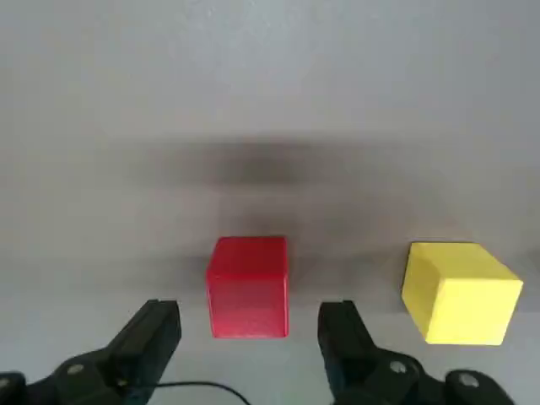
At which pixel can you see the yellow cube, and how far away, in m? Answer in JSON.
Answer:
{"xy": [459, 292], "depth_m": 0.191}

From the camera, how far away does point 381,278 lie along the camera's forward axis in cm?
24.4

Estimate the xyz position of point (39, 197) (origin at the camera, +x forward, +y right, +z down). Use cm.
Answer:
(22.1, -16.0, -0.6)

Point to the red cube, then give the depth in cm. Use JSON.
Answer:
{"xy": [248, 284], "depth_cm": 18.5}

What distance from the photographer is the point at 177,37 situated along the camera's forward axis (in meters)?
0.186

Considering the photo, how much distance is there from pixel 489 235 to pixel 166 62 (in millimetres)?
245

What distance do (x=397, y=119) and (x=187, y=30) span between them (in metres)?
0.136

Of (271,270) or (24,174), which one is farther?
(24,174)

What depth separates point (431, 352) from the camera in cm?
26.9

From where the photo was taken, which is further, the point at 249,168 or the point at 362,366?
the point at 249,168

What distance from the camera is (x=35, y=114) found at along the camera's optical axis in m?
0.202

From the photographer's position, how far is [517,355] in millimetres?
269

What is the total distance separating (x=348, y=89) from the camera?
19.6cm

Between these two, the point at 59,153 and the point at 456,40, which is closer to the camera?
the point at 456,40

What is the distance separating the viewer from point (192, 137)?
207 millimetres

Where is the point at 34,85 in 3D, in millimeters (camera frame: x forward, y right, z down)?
(196, -144, -73)

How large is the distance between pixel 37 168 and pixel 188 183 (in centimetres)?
10.0

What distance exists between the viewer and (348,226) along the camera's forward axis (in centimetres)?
22.8

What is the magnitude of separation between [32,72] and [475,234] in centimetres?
30.7
